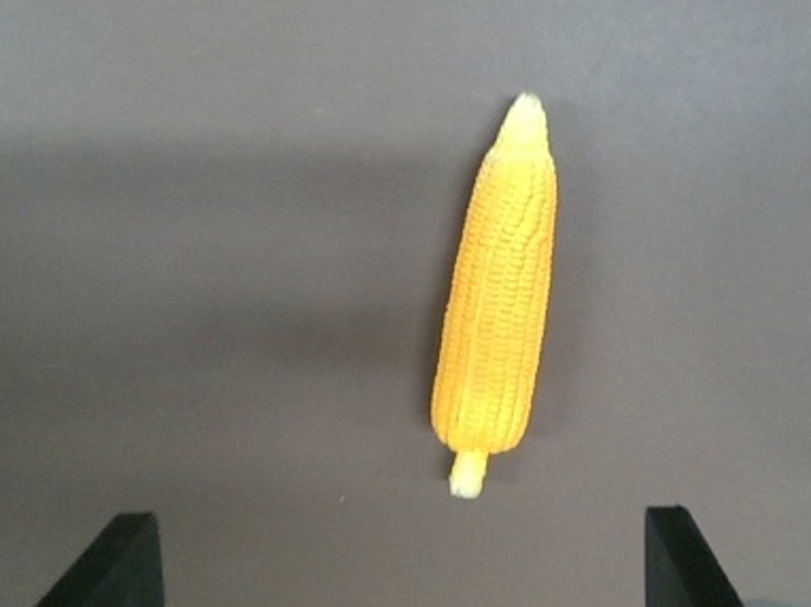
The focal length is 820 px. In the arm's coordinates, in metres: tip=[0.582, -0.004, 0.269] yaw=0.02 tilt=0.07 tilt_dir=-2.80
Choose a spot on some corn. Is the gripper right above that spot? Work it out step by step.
Corn: pixel (499, 293)
Going straight down, the gripper lands at: (462, 281)
Error right in the image ≈ 0.018 m
Error up in the image ≈ -0.004 m
Image right, in the arm's axes = (cos(yaw), sin(yaw)) = (cos(0.02), sin(0.02)) = (1.000, 0.020)
Image up, in the arm's axes = (-sin(yaw), cos(yaw)) = (-0.020, 1.000)
Move = error right * image right + error up * image up = 0.018 * (1.000, 0.020) + (-0.004) * (-0.020, 1.000) = (0.018, -0.004) m
Goal = tip + move = (0.582, -0.004) + (0.018, -0.004) = (0.600, -0.008) m
Distance to move = sqrt(0.018^2 + (-0.004)^2) = 0.018 m
Lined up (within 0.02 m)? 0.018 < 0.02, so yes
